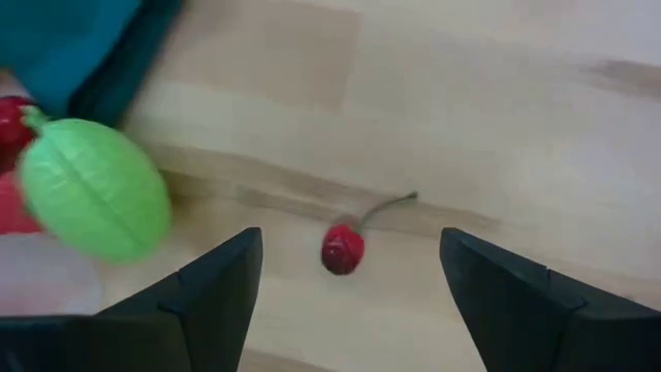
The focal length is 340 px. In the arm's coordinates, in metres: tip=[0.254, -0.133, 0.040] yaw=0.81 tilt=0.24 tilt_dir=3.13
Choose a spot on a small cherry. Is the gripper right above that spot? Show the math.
Small cherry: pixel (343, 248)
Spot straight below the gripper: (370, 204)
Error right in the image ≈ -0.010 m
Error up in the image ≈ -0.015 m
Image right, in the arm's axes = (cos(yaw), sin(yaw)) = (cos(0.81), sin(0.81)) = (0.689, 0.724)
Image up, in the arm's axes = (-sin(yaw), cos(yaw)) = (-0.724, 0.689)
Move = error right · image right + error up · image up = -0.010 · (0.689, 0.724) + (-0.015) · (-0.724, 0.689) = (0.004, -0.018) m
Target = tip + move = (0.254, -0.133) + (0.004, -0.018) = (0.258, -0.151) m
Distance to move = √(0.004² + (-0.018)²) = 0.018 m
Lined up (within 0.02 m)? 0.018 < 0.02, so yes
